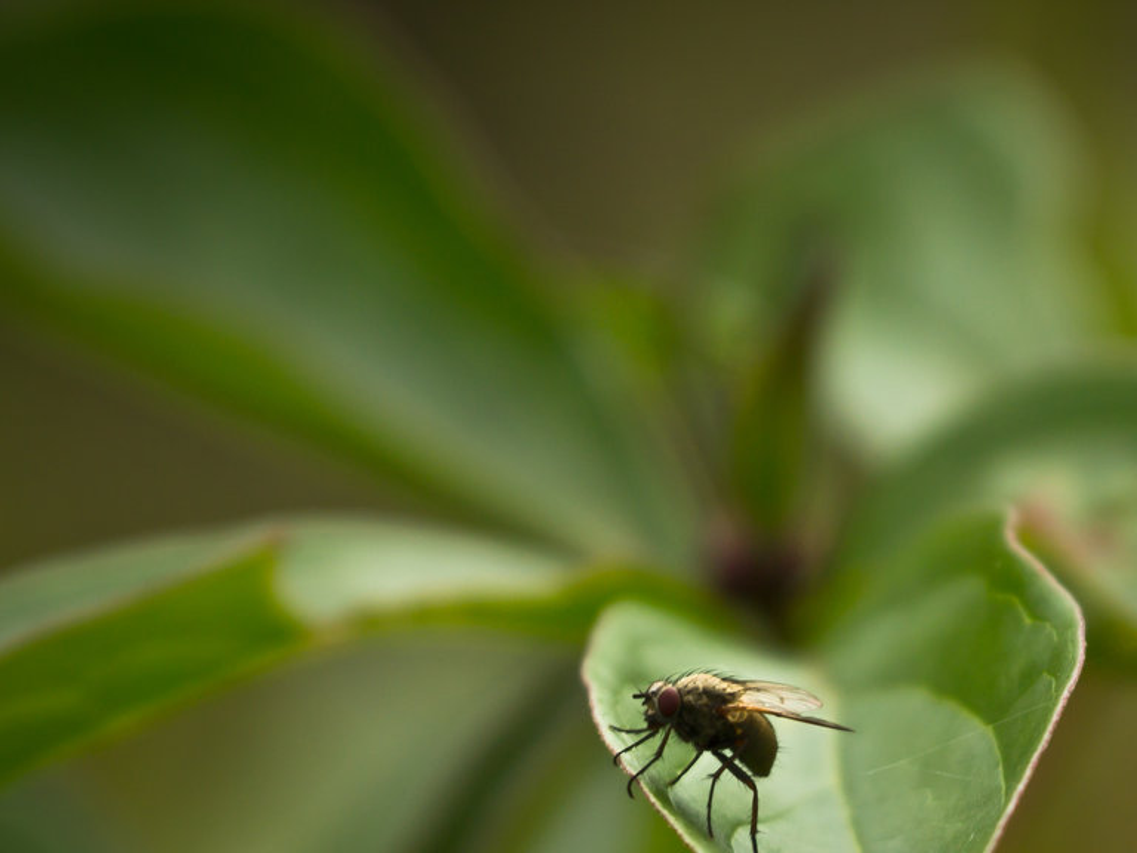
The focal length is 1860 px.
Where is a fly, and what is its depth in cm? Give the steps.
Location: (721, 730)
Endpoints: (607, 726), (852, 730)
Size in pixels = sqrt((852 - 607)^2 + (730 - 726)^2) = 245 px
Real size ≈ 1.0 cm
Depth = focal length * real size / size in pixels = 1860 * 1.0 / 245 = 7.6 cm
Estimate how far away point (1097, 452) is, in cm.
8.7
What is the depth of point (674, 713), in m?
0.078
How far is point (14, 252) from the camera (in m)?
0.103
